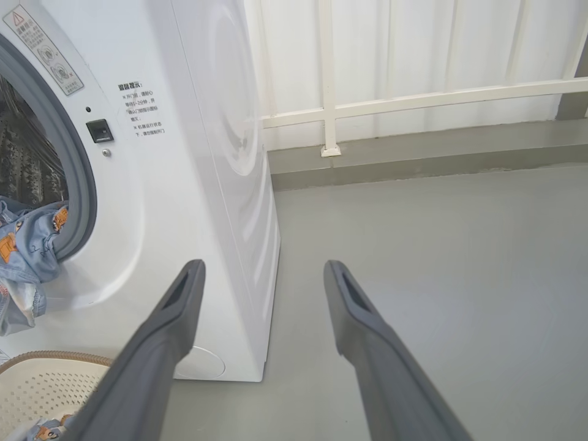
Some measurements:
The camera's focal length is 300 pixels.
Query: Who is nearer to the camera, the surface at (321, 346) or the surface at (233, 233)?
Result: The surface at (233, 233)
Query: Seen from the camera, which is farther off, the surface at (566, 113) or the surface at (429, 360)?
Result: The surface at (566, 113)
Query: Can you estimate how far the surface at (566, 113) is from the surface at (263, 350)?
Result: Approx. 133.1 cm
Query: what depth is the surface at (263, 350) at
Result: Approx. 50.7 cm
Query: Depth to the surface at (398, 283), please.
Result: Approx. 66.3 cm
